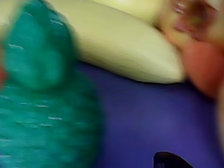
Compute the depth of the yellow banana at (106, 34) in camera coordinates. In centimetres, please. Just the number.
24.9
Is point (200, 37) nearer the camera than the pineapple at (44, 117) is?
no
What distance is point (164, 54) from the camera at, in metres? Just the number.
0.236
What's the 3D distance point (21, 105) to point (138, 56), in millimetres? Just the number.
101
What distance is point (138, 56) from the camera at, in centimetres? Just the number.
24.0
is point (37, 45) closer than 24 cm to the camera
yes
